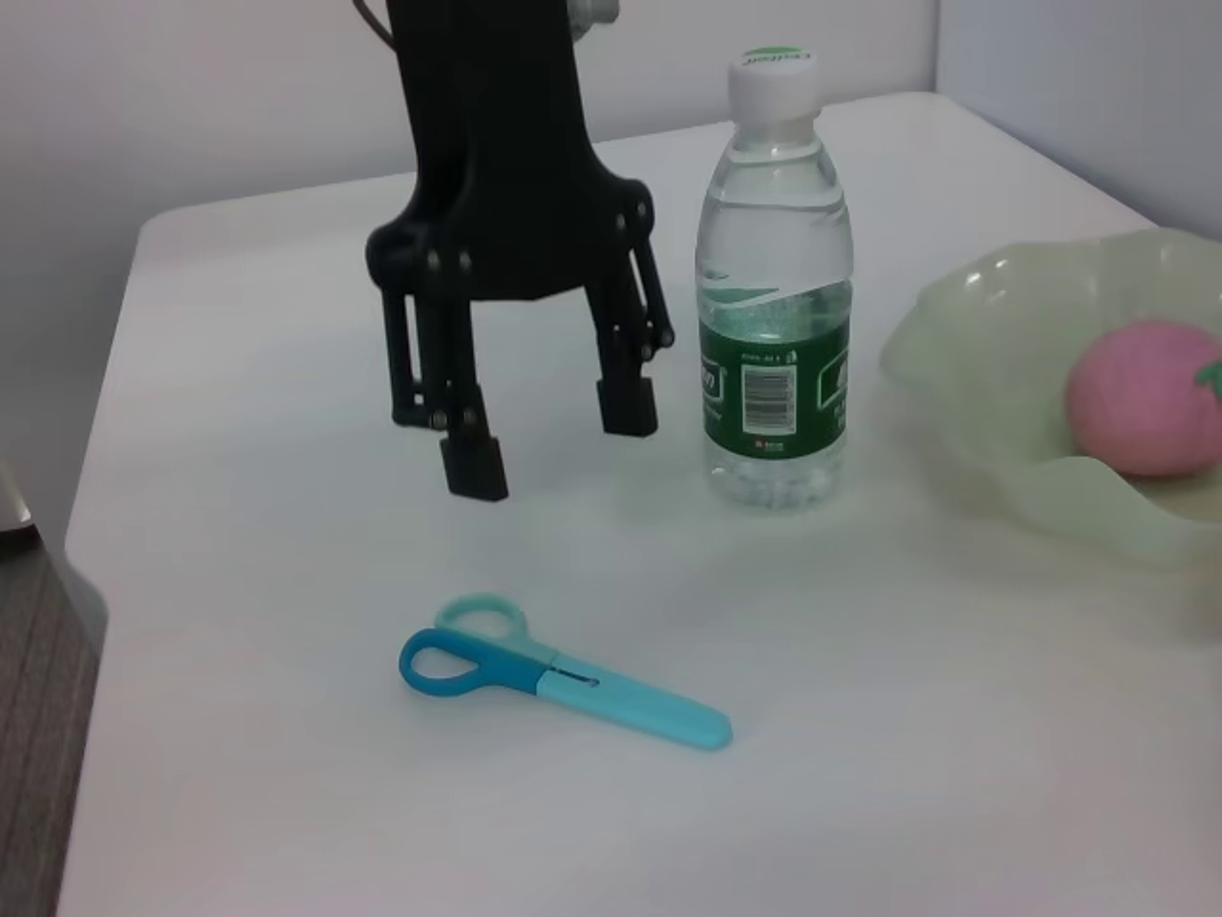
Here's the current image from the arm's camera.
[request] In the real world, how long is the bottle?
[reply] Approximately 7.0 inches.
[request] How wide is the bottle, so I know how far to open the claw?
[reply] Approximately 2.3 inches.
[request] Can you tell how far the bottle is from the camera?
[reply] Approximately 16.7 inches.
